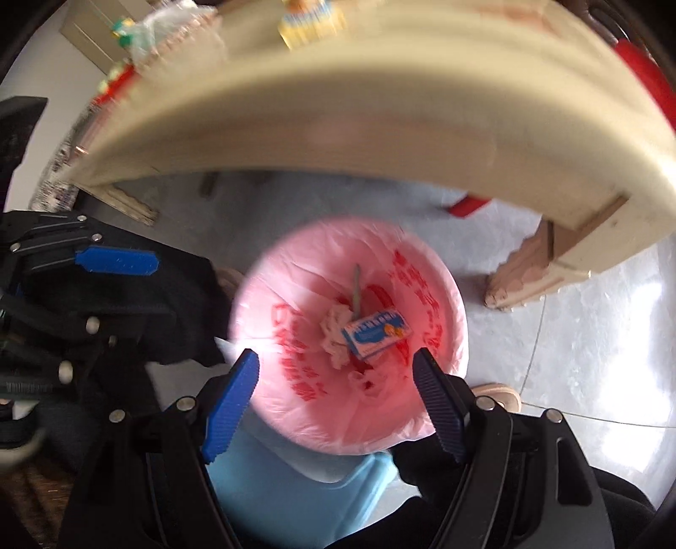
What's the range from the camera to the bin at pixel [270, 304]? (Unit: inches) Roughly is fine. 14 in
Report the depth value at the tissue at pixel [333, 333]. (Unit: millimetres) 452 mm
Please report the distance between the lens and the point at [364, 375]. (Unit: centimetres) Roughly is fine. 40 cm
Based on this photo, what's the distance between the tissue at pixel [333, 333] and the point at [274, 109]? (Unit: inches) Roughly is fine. 15 in
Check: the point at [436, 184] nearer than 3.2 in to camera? no
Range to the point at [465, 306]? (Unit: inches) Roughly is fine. 19 in
